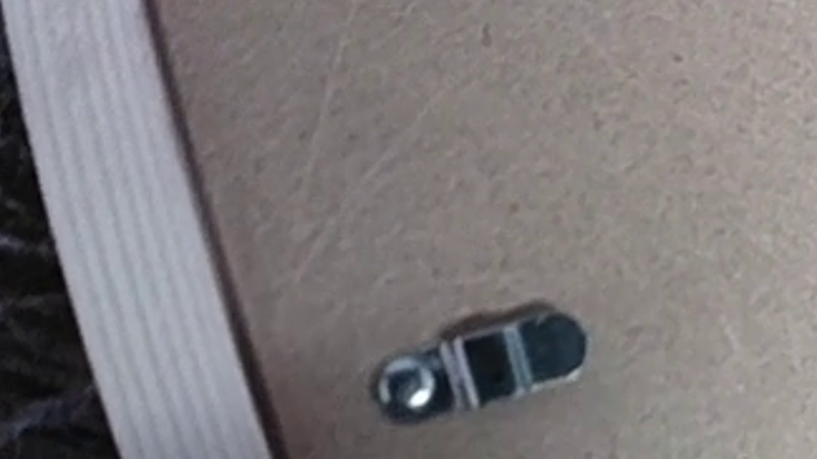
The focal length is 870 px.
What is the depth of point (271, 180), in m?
0.101
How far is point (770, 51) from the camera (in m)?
0.114
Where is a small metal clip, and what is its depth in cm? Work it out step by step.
Position in the image: (520, 356)
Edge pixels: (374, 395), (585, 336)
Span in the image = √((585 - 374)² + (395 - 336)²) = 219 px
Actual span ≈ 2.6 cm
Depth = focal length · actual span / span in the image = 870 · 2.6 / 219 = 10.3 cm
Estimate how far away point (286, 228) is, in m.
0.101
